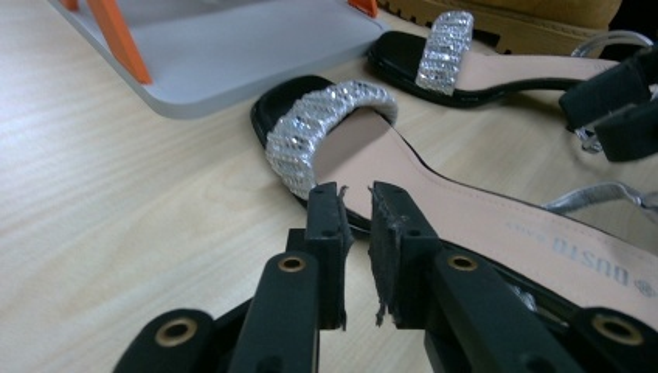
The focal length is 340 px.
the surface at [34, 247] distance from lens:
14.3 centimetres
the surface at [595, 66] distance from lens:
28.0 centimetres
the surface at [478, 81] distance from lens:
28.5 centimetres
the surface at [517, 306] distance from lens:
5.7 centimetres
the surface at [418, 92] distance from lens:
27.8 centimetres
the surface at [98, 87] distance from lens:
21.7 centimetres
